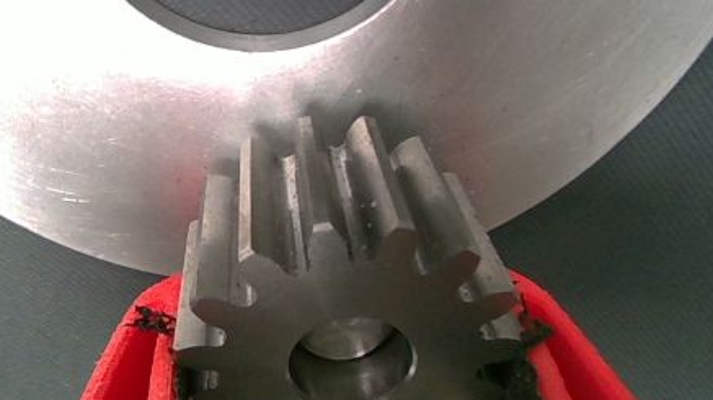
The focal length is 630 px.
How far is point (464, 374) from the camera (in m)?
0.077
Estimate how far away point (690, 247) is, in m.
0.118
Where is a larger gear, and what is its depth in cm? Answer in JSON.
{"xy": [348, 299], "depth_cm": 7.1}
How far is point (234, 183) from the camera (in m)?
0.091
